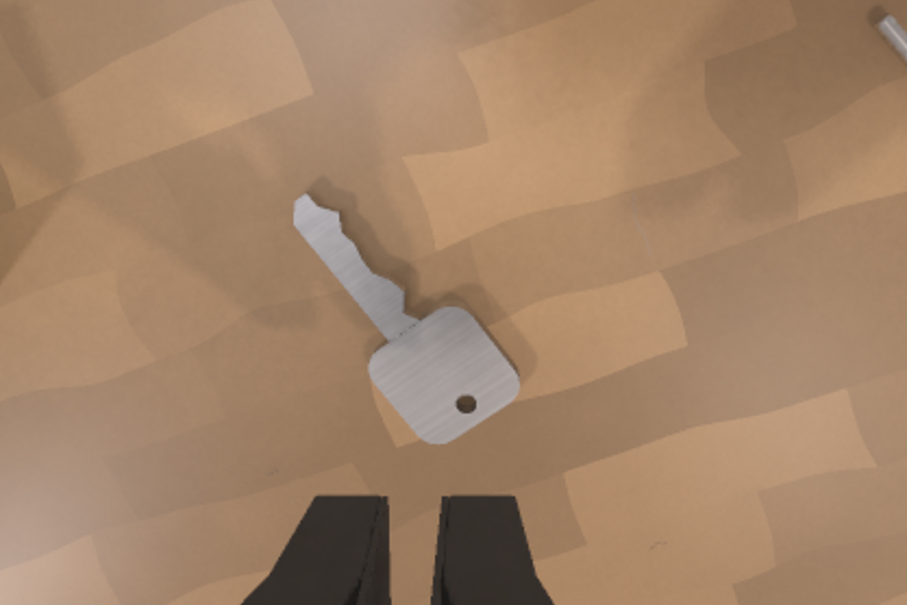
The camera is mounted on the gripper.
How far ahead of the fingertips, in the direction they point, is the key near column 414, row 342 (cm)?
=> 4.0
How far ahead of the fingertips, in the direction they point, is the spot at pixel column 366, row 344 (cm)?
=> 4.3
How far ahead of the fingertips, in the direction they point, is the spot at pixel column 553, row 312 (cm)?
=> 4.2
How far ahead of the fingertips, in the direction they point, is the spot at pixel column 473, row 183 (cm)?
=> 4.2
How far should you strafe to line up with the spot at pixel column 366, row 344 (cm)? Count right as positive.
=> -1.3
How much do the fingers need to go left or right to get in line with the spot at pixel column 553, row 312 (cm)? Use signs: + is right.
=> 2.2
